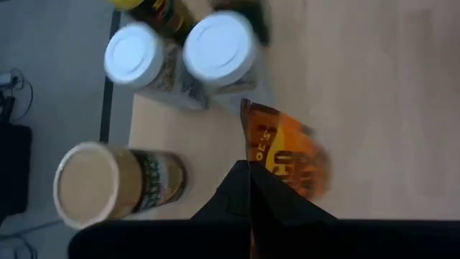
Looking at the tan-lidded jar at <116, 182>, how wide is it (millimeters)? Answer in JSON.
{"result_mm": 50}
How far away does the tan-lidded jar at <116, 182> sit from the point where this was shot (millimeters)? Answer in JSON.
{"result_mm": 149}
